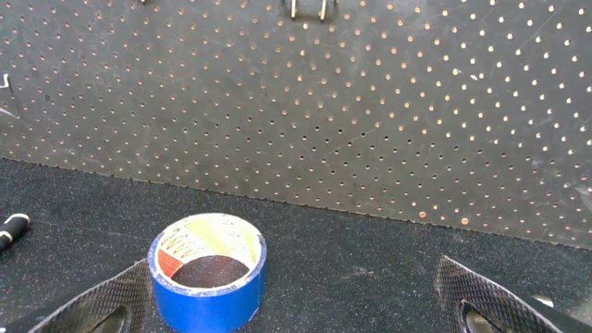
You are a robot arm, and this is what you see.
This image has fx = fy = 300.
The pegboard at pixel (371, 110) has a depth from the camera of 32.2 centimeters.
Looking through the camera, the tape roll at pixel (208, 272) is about 28.3 centimeters away.
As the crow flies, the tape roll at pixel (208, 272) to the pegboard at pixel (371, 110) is 23.0 centimeters.
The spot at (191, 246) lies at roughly 28.3 centimeters from the camera.
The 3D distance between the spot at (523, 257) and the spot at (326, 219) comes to 22.4 centimeters.
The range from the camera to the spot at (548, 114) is 30.2 centimeters.
